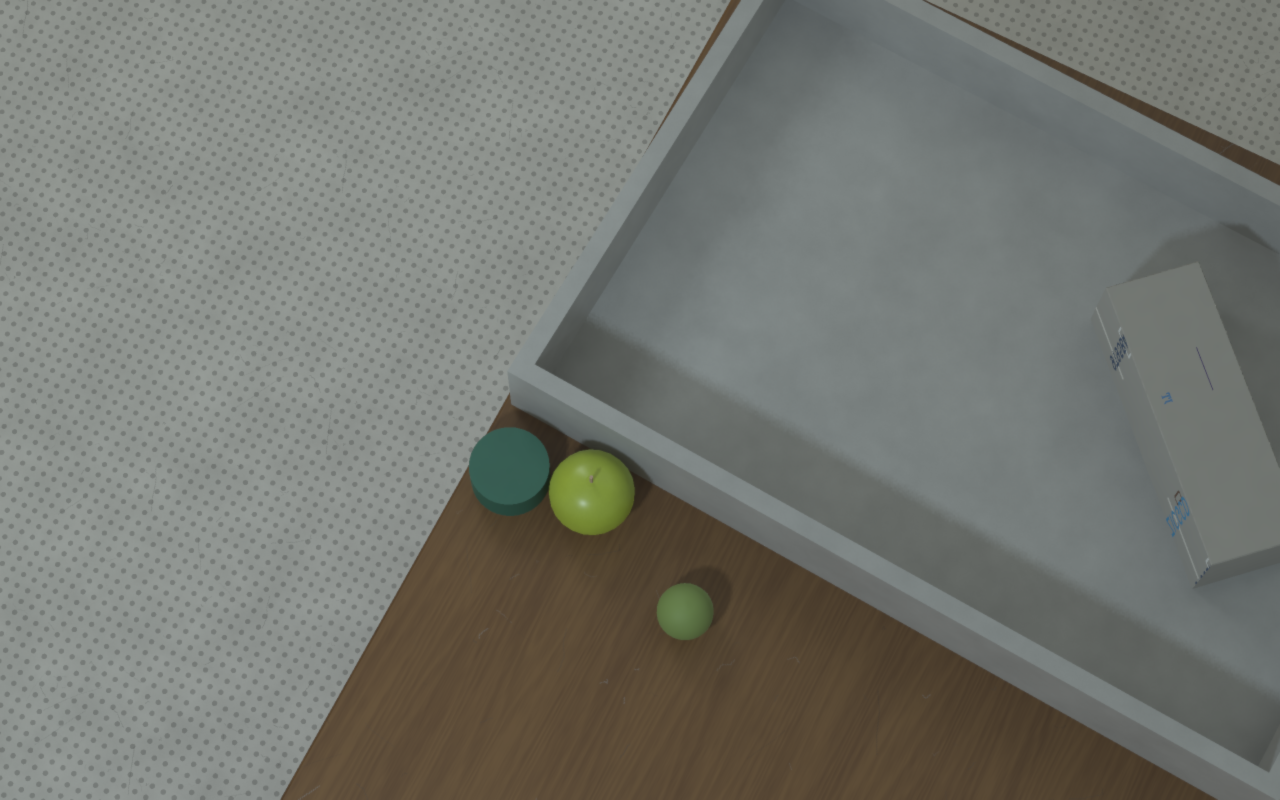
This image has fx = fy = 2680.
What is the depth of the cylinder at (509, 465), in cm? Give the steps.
Real size ≈ 6.3 cm
Opposite edges: (509, 427), (509, 515)
Size in the image = 515 − 427 = 88 px
Depth = focal length × real size ÷ size in the image = 2680 × 6.3 ÷ 88 = 191.9 cm
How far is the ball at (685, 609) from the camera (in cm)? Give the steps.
Real size ≈ 3.9 cm
Opposite edges: (685, 583), (685, 639)
Size in the image = 639 − 583 = 56 px
Depth = focal length × real size ÷ size in the image = 2680 × 3.9 ÷ 56 = 186.6 cm
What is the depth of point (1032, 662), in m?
1.81
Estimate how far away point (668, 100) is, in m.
2.76
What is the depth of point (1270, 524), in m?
1.85
